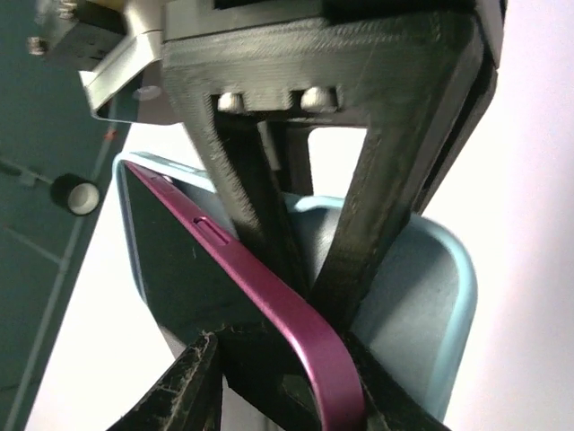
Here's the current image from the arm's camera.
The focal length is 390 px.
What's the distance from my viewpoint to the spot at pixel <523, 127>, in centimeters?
Roughly 39.2 cm.
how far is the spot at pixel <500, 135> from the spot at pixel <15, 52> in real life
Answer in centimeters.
They're about 241.0 cm apart.
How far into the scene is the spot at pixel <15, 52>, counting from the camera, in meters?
It's 1.965 m away.
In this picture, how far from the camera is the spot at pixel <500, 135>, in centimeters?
It's about 40.0 cm away.
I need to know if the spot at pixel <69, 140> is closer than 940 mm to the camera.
no
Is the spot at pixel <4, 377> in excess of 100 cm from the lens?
yes
